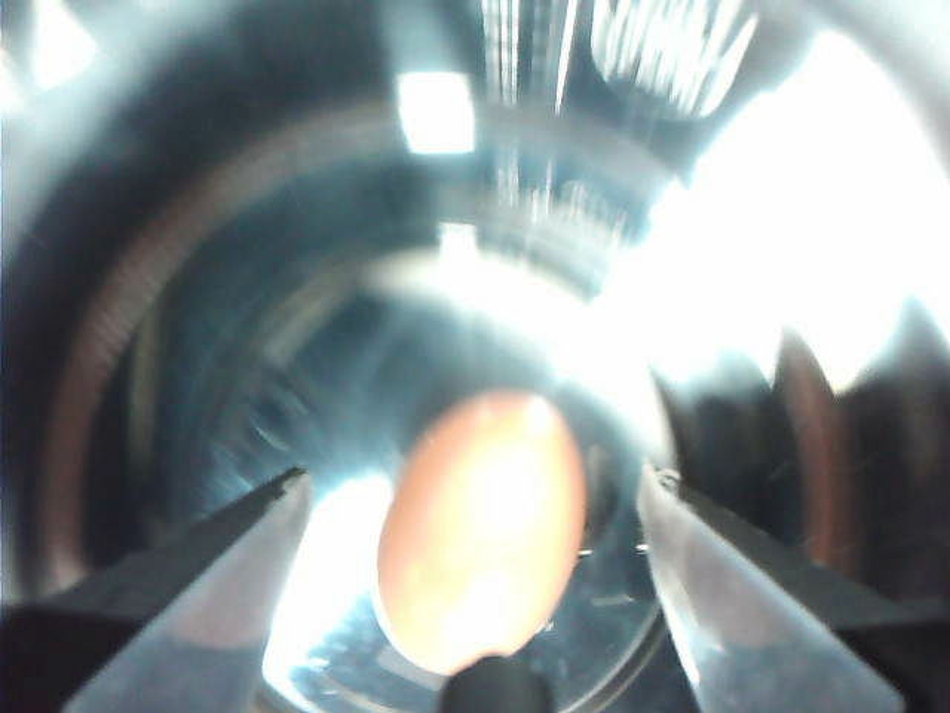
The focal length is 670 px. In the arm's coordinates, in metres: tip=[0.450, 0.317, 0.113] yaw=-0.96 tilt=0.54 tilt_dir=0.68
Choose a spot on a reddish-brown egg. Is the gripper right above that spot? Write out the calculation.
Reddish-brown egg: pixel (480, 528)
Spot straight below the gripper: (490, 480)
Gap right in the picture: about -0.002 m
Gap up in the picture: about -0.012 m
Picture right, in the arm's axes = (cos(yaw), sin(yaw)) = (cos(-0.96), sin(-0.96)) = (0.574, -0.819)
Picture up, in the arm's axes = (-sin(yaw), cos(yaw)) = (0.819, 0.574)
Move = gap right * picture right + gap up * picture up = -0.002 * (0.574, -0.819) + (-0.012) * (0.819, 0.574) = (-0.011, -0.005) m
Target = tip + move = (0.450, 0.317) + (-0.011, -0.005) = (0.439, 0.312) m
Distance to move = sqrt((-0.011)^2 + (-0.005)^2) = 0.012 m
Lined up (within 0.02 m)? 0.012 < 0.02, so yes
